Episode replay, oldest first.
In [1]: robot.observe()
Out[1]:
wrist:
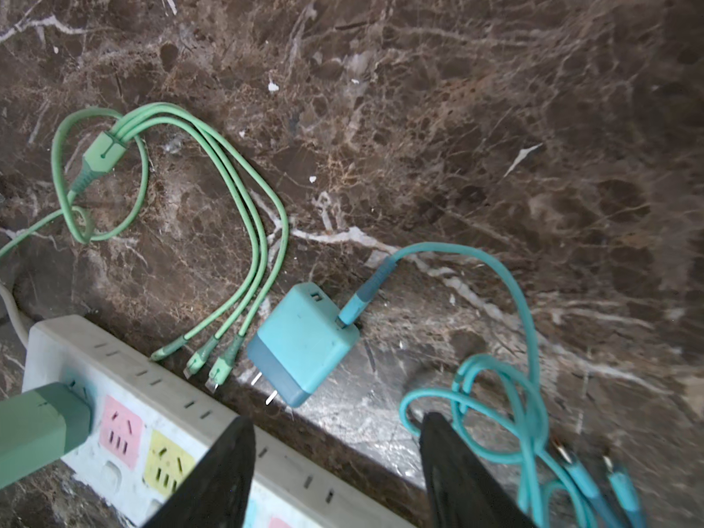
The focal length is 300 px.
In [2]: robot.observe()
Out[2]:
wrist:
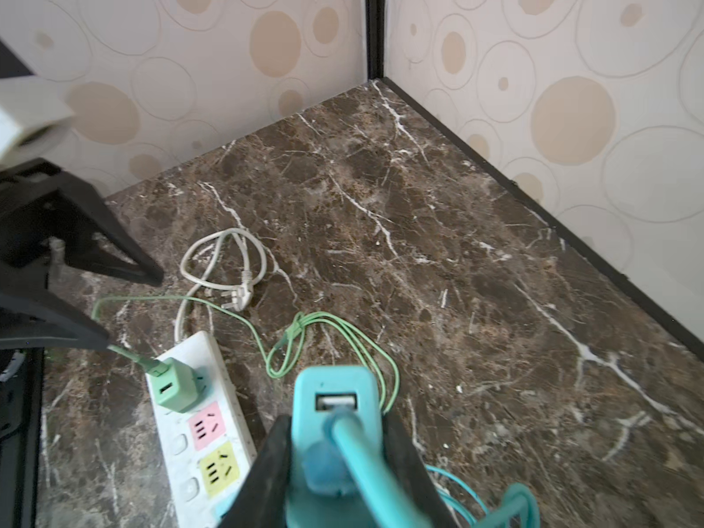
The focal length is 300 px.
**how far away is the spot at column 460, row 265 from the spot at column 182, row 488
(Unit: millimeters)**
397 millimetres

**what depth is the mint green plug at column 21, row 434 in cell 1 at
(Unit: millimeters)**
153 millimetres

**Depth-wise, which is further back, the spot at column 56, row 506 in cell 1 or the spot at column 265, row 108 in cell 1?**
the spot at column 56, row 506 in cell 1

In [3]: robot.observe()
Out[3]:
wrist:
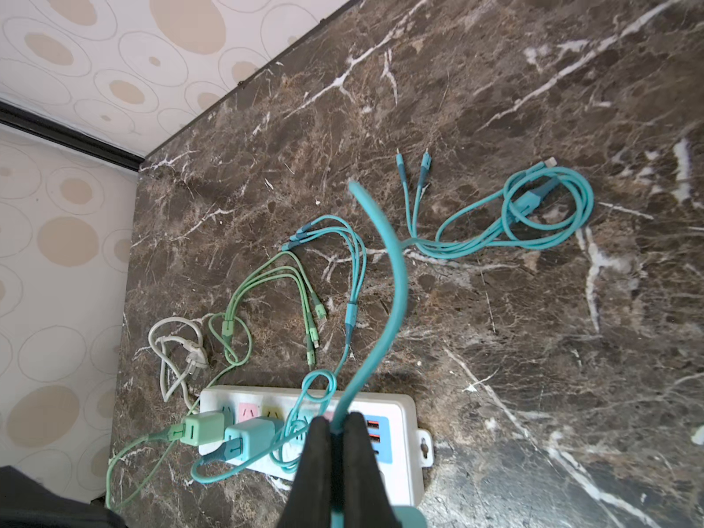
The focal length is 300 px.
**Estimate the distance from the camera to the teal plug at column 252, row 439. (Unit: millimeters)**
276 millimetres

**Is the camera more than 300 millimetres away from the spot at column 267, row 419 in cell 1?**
nope

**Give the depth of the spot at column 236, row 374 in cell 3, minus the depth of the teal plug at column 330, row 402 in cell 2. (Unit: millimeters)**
324 millimetres

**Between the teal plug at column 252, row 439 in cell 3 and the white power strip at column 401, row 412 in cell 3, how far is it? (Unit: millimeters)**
144 millimetres

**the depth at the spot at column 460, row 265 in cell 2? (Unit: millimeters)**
414 millimetres

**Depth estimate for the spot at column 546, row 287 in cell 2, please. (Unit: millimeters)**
391 millimetres

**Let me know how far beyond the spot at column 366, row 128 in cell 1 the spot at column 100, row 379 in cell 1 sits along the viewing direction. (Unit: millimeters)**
27 millimetres

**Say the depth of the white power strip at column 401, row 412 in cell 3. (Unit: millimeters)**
250 millimetres

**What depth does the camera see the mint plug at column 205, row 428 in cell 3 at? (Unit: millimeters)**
321 millimetres

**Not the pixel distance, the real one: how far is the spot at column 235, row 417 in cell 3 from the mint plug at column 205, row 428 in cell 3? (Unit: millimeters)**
40 millimetres

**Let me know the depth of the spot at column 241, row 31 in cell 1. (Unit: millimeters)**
174 millimetres

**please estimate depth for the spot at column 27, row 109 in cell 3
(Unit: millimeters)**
569 millimetres

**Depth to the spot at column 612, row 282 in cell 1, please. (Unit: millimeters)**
129 millimetres

